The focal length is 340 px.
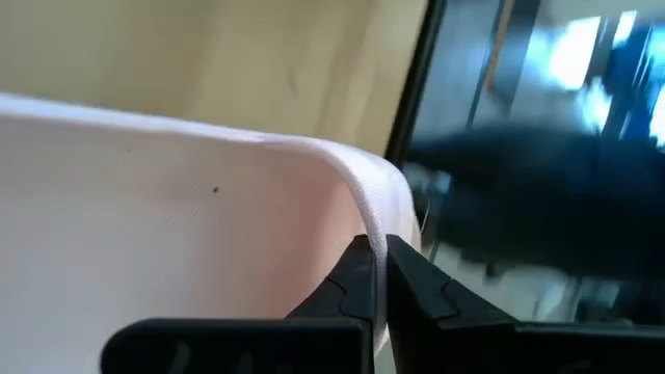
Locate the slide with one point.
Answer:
(187, 229)

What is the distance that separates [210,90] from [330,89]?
10.1 cm

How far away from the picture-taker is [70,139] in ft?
0.456

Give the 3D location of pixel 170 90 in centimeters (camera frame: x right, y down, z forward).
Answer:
(-9.4, -5.6, 19.0)

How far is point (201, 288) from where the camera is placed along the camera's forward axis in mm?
151

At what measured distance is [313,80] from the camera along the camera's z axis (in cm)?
25.7

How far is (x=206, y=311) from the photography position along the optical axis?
0.490ft

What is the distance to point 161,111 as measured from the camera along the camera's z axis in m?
0.188

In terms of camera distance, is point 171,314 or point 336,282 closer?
point 336,282

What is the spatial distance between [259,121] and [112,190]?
0.355 feet

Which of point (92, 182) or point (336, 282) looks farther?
point (92, 182)

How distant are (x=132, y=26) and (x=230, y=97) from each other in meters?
0.062

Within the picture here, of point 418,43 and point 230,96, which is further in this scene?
point 418,43

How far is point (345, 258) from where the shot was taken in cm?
8.5

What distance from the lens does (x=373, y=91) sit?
307 millimetres

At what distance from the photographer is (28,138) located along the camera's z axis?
0.441 ft

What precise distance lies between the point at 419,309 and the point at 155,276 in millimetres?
132

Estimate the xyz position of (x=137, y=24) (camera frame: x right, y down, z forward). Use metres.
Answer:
(-0.103, -0.086, 0.173)
